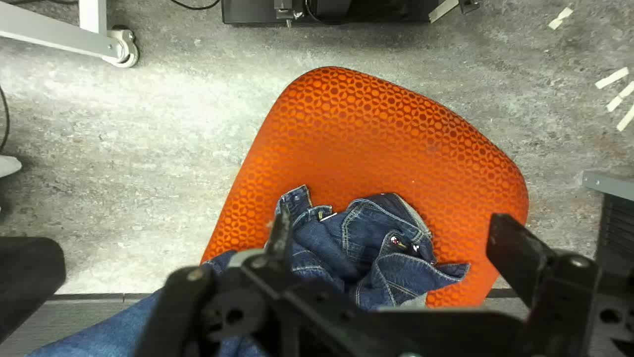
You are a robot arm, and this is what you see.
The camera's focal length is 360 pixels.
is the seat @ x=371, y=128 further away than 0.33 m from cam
Yes

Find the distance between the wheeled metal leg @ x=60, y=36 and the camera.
I'd estimate 0.814 m.

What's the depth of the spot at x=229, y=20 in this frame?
It's about 1.068 m away.

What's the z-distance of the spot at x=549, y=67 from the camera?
Depth: 1.179 m.

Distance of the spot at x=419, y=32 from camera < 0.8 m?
No

